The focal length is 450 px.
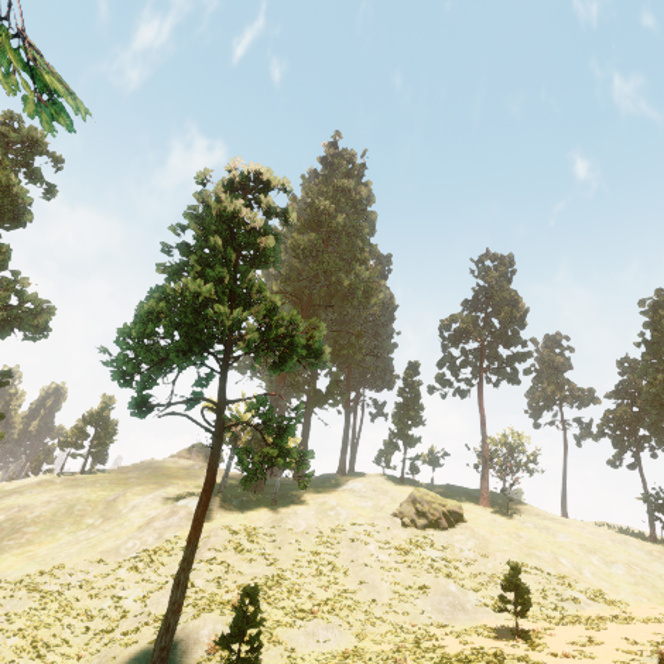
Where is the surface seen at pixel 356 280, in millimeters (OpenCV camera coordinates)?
(3164, -6099, 53667)

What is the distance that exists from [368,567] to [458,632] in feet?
25.8

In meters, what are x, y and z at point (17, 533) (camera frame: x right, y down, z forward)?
(-25.31, 16.40, 38.70)

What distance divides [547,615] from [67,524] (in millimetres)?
38751

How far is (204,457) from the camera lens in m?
73.1

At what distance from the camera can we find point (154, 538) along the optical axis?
1405 inches

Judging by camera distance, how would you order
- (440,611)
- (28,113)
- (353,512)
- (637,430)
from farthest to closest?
(637,430) > (353,512) > (440,611) > (28,113)

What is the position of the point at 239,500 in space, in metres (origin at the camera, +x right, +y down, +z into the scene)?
(-8.46, 15.83, 42.88)

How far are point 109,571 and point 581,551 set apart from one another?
36533mm

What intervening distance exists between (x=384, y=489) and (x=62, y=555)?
2773cm

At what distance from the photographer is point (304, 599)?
2629 cm

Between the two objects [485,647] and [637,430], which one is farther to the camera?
[637,430]

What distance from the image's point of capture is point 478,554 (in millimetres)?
34108

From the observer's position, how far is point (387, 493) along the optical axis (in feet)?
148

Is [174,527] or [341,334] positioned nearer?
[174,527]

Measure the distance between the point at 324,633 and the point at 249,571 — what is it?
29.9 ft

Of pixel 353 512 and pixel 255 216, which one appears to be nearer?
pixel 255 216

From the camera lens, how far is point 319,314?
215 ft

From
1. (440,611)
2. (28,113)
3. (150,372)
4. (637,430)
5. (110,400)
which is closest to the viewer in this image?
(28,113)

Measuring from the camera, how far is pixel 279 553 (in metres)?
32.4

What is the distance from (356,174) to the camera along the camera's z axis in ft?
212

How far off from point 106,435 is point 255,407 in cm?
5460

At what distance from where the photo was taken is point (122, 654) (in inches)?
858
